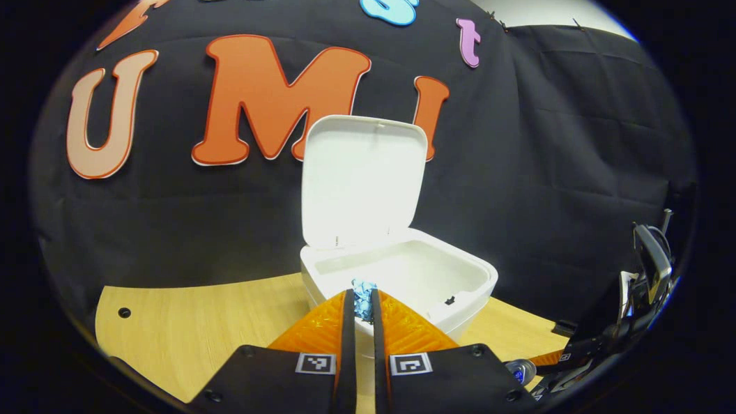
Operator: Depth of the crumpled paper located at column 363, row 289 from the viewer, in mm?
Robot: 149 millimeters
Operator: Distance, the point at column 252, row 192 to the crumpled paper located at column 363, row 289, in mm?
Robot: 402 millimeters
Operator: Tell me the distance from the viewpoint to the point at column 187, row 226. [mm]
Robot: 384 millimeters
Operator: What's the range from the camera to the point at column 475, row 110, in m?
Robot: 0.658 meters
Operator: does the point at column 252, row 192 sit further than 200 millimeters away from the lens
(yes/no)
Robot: yes
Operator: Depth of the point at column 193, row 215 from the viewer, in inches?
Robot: 15.1 inches
